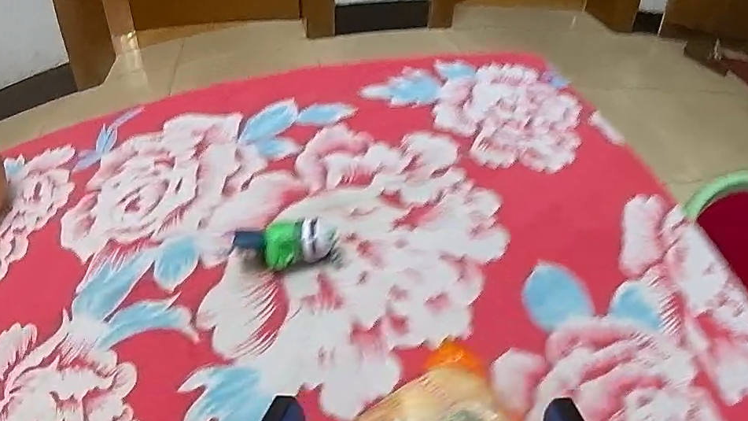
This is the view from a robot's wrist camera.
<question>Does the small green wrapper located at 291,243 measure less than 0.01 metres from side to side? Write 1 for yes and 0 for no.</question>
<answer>0</answer>
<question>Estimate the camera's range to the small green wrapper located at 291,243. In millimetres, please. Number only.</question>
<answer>203</answer>
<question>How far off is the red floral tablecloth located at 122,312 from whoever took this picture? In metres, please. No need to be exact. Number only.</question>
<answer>0.19</answer>
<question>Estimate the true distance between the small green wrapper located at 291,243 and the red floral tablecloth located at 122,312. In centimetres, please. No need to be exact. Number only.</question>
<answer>9</answer>
